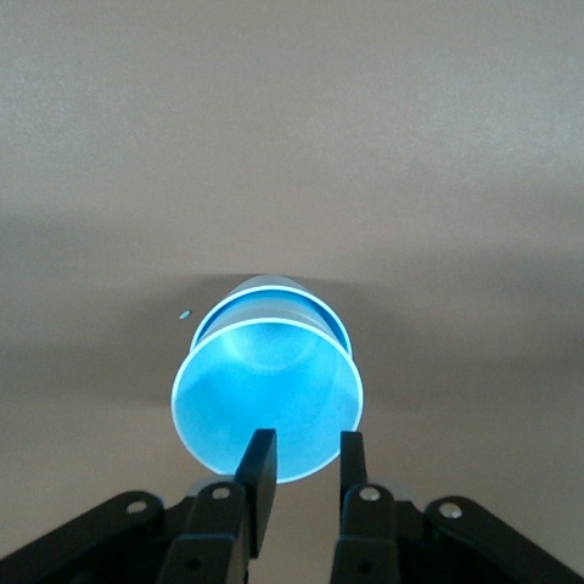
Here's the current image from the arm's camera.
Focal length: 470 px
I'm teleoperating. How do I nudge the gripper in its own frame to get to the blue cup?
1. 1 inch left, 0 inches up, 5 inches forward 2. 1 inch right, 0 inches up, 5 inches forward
1. 1 inch left, 0 inches up, 5 inches forward
